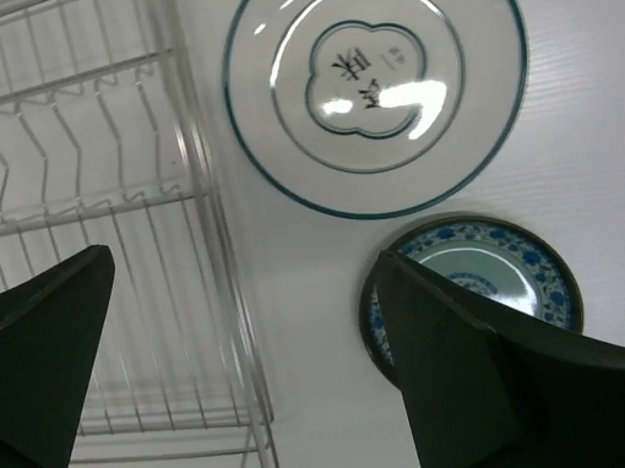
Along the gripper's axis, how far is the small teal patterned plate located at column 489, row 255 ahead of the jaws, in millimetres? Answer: 108 millimetres
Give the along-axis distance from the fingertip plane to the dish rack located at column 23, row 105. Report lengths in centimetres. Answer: 24.2 centimetres
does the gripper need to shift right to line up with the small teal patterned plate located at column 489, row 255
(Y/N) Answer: Y
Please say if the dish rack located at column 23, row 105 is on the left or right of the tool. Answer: left
